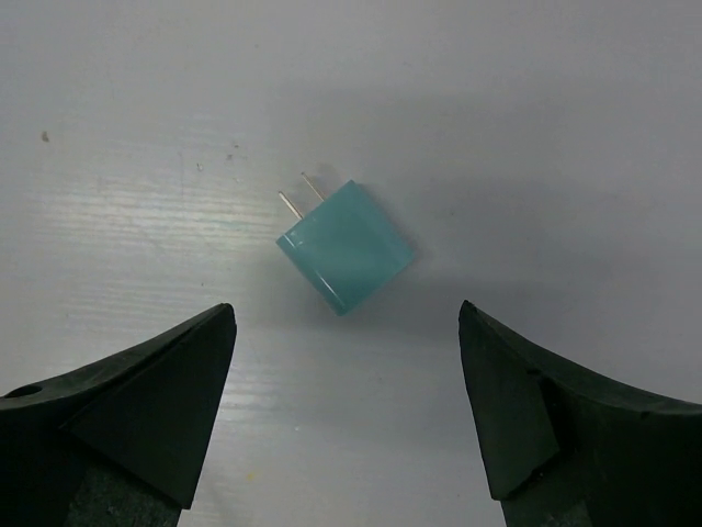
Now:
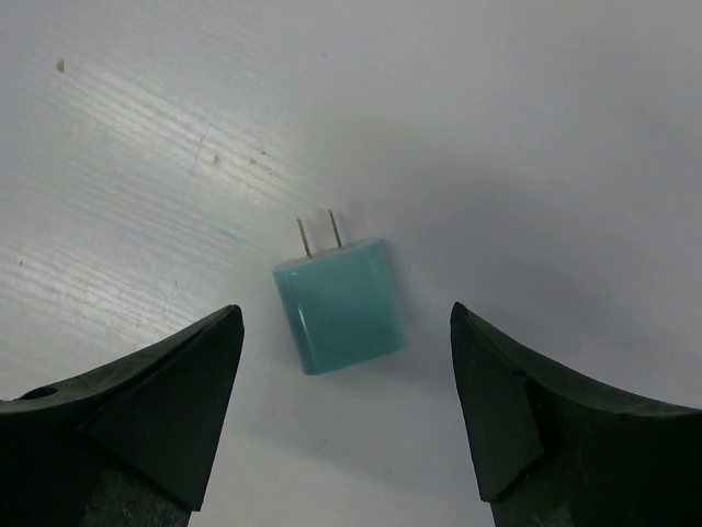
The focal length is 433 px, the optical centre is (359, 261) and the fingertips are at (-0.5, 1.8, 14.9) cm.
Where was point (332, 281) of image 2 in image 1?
[326, 225]
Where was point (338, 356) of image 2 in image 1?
[357, 290]
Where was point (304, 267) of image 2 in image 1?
[298, 222]
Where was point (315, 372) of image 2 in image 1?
[344, 312]
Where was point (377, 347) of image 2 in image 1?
[387, 270]
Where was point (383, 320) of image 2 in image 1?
[382, 245]
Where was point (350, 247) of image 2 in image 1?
[330, 195]
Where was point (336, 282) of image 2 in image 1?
[329, 225]
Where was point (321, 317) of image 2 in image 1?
[331, 264]
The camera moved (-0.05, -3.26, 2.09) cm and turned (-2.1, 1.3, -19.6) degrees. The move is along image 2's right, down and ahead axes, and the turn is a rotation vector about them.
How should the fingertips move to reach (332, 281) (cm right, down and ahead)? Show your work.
Match in image 1: (326, 225)
Lens distortion: small
Corrected for the turn = (326, 225) rotated by (2.1, -1.3, 19.6) degrees = (333, 198)
Shift in y = 198 − 281 = -83 px
Pixels from centre = 198 − 261 = -63 px
Depth = (focal length × move down − pixels from centre × move ahead) ÷ shift = (433 × (-3.26) − (-63) × 2.09) ÷ (-83) = (-1411.58 − (-131.67)) ÷ (-83) = -1279.91 ÷ (-83) = 15.4 cm
Right of the camera = (x − centre x) × depth ÷ focal length = (332 − 359) × 15.4 ÷ 433 = -1.0 cm
Down from the camera = (y − centre y) × depth ÷ focal length = (281 − 261) × 15.4 ÷ 433 = 0.7 cm
From the fingertips = (right, down, depth) − fingertips = (-1.0, 0.7, 15.4) − (-0.5, 1.8, 14.9) = (-0.5, -1.1, 0.5) cm
Between the fingers? maybe
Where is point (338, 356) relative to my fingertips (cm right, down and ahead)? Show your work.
Match in image 1: (357, 290)
Lens distortion: small
Corrected for the turn = (357, 290) rotated by (2.1, -1.3, 19.6) degrees = (340, 270)
Shift in y = 270 − 356 = -86 px
Pixels from centre = 270 − 261 = 9 px
Depth = (focal length × move down − pixels from centre × move ahead) ÷ shift = (433 × (-3.26) − 9 × 2.09) ÷ (-86) = (-1411.58 − 18.81) ÷ (-86) = -1430.39 ÷ (-86) = 16.6 cm
Right of the camera = (x − centre x) × depth ÷ focal length = (338 − 359) × 16.6 ÷ 433 = -0.8 cm
Down from the camera = (y − centre y) × depth ÷ focal length = (356 − 261) × 16.6 ÷ 433 = 3.6 cm
From the fingertips = (right, down, depth) − fingertips = (-0.8, 3.6, 16.6) − (-0.5, 1.8, 14.9) = (-0.3, 1.8, 1.7) cm
Between the fingers? no
